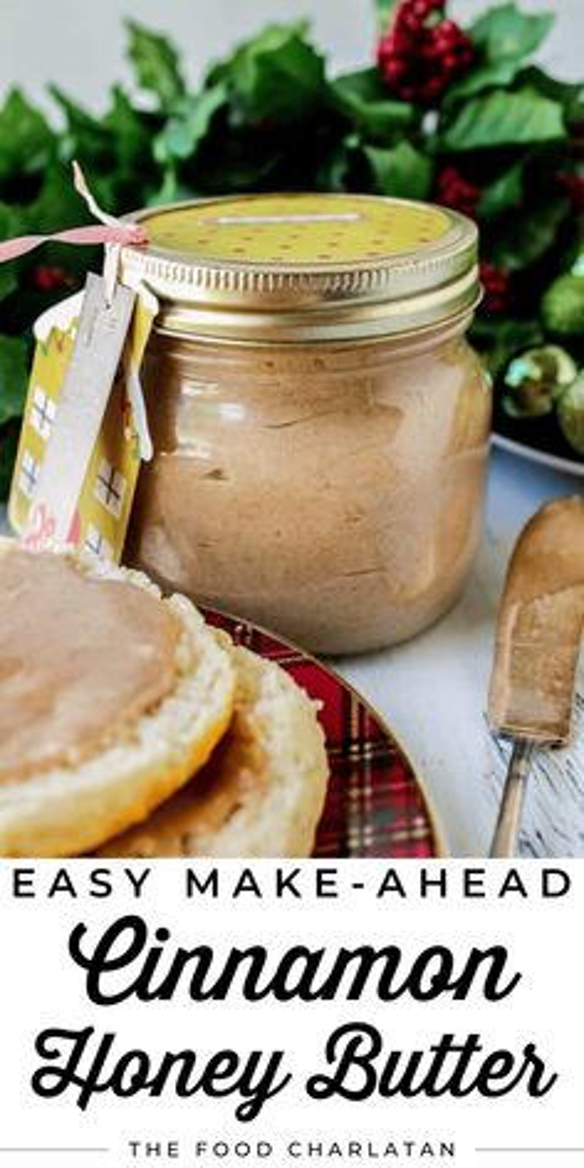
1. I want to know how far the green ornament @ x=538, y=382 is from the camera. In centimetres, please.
50.7
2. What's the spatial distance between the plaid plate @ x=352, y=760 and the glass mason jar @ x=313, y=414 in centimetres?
7.3
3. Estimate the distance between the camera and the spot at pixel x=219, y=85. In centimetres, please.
54.3
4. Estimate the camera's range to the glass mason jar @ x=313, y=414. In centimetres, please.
41.2
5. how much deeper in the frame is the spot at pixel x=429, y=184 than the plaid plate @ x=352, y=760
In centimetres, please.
15.6
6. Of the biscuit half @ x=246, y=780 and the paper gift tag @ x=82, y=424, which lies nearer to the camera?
biscuit half
